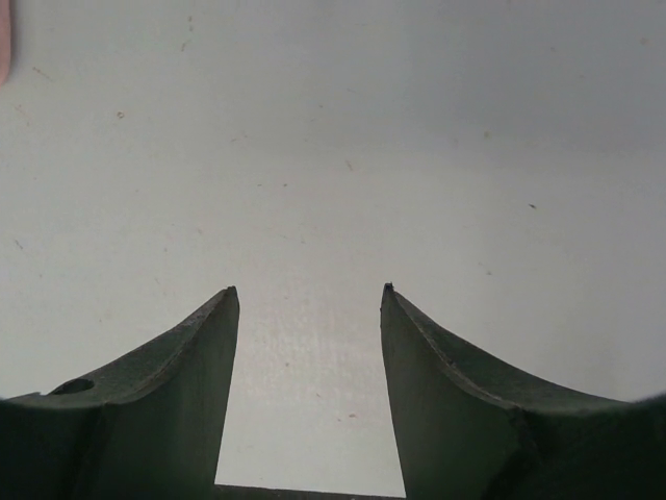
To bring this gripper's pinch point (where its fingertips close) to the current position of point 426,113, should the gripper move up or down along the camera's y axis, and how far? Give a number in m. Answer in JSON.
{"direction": "up", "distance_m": 0.092}

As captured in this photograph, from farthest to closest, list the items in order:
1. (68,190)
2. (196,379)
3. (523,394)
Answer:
1. (68,190)
2. (196,379)
3. (523,394)

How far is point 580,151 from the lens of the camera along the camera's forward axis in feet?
0.79

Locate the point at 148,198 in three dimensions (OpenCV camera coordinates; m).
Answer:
(-0.116, -0.032, 0.275)

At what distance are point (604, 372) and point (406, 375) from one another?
20.3 centimetres

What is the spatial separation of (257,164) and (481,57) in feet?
0.44

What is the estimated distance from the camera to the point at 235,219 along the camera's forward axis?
270 millimetres

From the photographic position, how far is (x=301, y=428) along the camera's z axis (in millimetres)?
287

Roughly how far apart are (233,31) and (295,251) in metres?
0.13

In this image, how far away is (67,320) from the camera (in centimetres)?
29.6

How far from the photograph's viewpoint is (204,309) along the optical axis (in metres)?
0.12

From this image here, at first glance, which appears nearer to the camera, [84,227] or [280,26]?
[280,26]

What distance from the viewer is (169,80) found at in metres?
0.26

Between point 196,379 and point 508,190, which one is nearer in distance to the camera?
point 196,379

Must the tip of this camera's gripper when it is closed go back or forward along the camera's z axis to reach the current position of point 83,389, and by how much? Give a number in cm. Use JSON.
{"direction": "back", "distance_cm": 7.9}

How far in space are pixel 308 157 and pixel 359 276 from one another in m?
0.07

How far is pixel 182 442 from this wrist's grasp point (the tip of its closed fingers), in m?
0.07

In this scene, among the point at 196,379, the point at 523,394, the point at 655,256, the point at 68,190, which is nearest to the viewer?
the point at 523,394

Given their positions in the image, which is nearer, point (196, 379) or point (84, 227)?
point (196, 379)

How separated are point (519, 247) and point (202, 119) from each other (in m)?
0.20

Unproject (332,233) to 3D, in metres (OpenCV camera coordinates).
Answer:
(-0.001, -0.009, 0.264)

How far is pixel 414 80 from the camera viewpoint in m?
0.25

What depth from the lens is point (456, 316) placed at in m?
0.26

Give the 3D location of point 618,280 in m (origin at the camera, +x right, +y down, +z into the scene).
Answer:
(0.155, 0.017, 0.250)

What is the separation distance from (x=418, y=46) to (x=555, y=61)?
0.07 meters

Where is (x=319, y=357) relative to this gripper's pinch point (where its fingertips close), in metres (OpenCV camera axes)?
(0.000, 0.050, 0.129)

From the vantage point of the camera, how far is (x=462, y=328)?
264 mm
